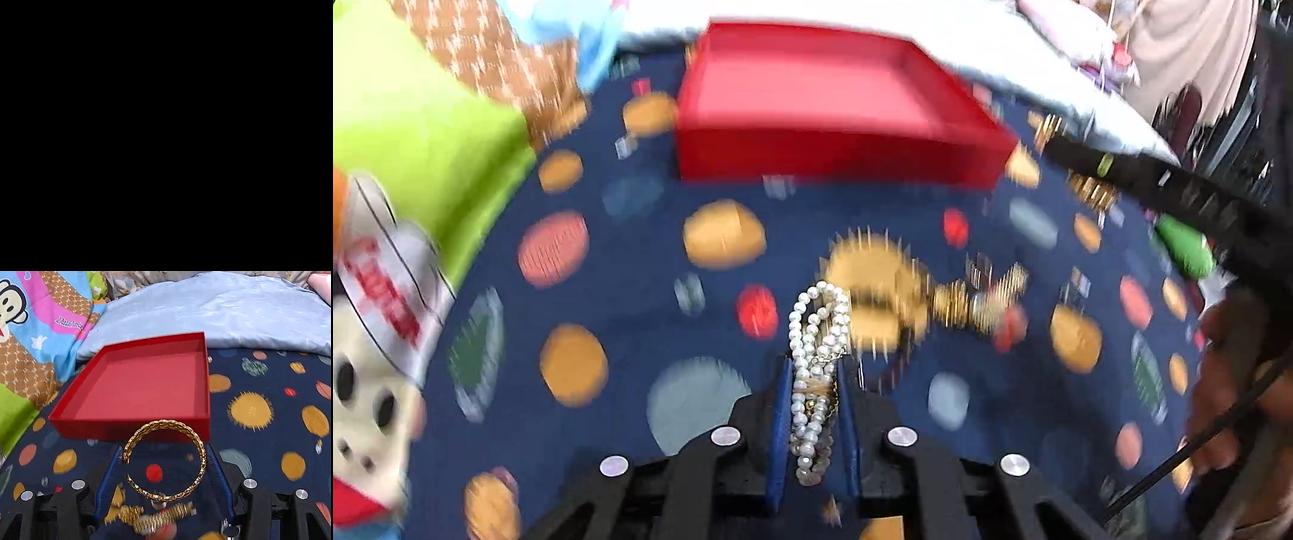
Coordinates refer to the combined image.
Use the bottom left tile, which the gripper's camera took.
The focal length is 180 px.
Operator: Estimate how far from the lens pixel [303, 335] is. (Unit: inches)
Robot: 13.0 in
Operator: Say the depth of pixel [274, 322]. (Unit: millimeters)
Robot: 395 mm
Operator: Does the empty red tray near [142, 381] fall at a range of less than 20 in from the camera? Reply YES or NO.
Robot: YES
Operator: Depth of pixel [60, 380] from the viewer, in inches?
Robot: 17.1 in
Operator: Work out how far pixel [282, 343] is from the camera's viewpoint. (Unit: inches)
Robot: 13.0 in
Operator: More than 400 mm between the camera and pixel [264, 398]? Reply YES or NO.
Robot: NO
